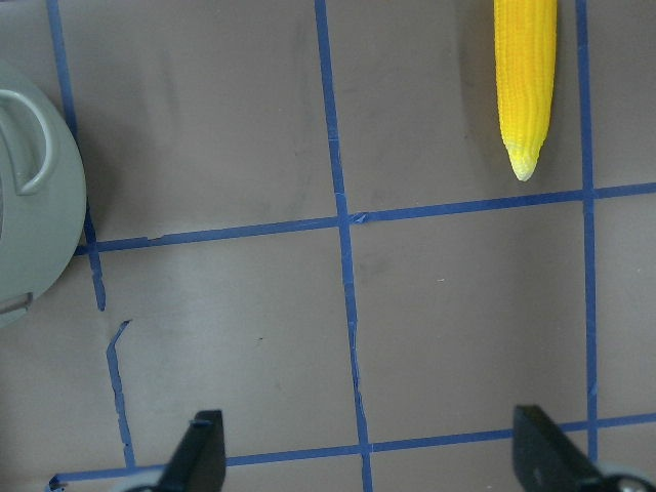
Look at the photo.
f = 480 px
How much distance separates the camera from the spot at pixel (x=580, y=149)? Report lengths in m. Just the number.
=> 0.45
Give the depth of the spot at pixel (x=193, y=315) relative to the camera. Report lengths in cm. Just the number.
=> 47
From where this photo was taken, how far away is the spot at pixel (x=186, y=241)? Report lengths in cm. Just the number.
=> 46
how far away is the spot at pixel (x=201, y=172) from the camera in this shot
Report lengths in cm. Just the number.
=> 45
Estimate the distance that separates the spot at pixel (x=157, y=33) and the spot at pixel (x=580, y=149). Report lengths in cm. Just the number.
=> 41
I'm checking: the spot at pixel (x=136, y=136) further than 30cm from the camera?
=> Yes
